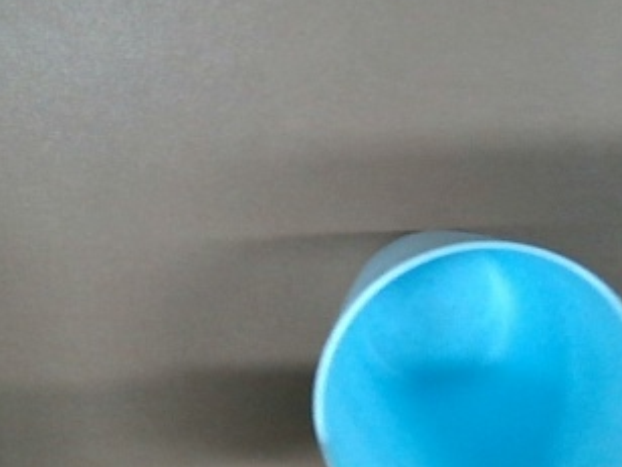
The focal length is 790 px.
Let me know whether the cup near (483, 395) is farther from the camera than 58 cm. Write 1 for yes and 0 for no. 0
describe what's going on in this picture it's a slightly blurry view looking down at a plain brownish-grey surface. a cup with a bright blue inside and a pale rim is partly cut off by the frame, and soft shadows stretch across the surface.
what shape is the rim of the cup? the rim is round.
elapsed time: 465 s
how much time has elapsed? 465 seconds have elapsed.
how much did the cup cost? can't tell from a photo
